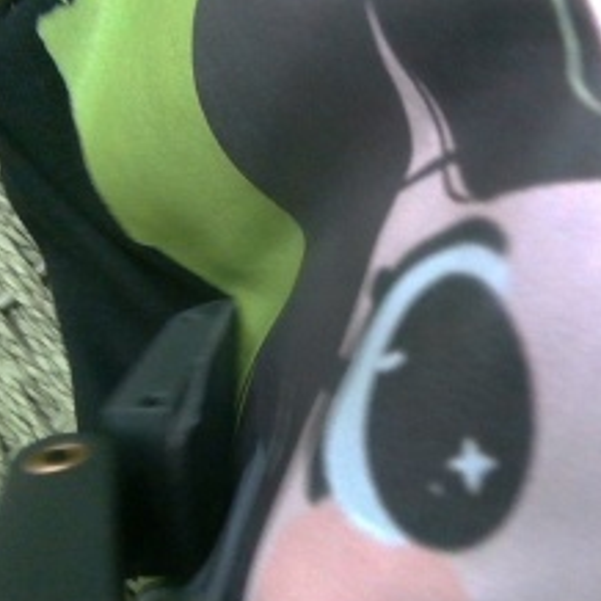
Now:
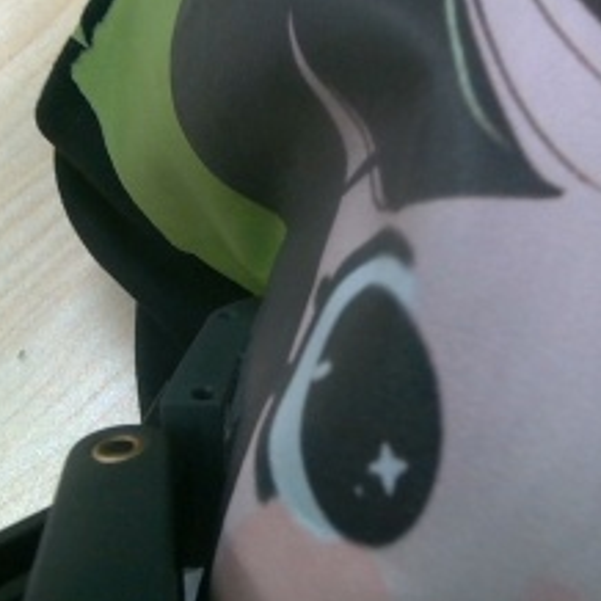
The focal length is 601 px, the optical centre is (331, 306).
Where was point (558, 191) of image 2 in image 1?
moved
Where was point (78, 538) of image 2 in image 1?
on the gripper
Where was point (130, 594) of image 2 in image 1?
on the gripper
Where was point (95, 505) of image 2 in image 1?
on the gripper
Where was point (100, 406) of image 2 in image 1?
out of view
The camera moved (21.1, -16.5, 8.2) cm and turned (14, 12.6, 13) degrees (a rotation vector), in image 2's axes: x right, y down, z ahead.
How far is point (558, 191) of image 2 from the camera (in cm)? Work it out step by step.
In image 1: it moved, so can't triangulate
Estimated depth ≈ 5.6 cm
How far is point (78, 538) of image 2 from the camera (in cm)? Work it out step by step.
In image 1: it moves with the camera, so can't triangulate
Estimated depth ≈ 6.4 cm
